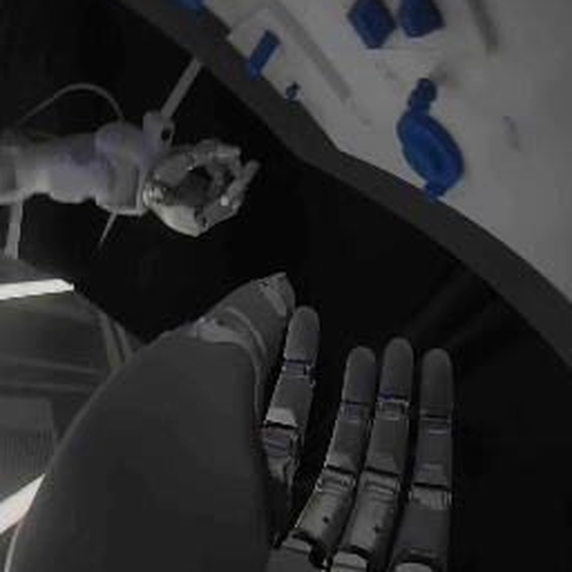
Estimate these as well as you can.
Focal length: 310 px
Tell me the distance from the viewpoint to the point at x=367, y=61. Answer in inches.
~8.3 inches
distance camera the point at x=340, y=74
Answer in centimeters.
~25.7 centimeters
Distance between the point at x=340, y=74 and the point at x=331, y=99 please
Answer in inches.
~1.6 inches
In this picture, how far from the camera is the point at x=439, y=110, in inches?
~7.7 inches
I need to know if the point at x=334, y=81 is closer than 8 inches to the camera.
no
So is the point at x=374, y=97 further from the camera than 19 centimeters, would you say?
yes
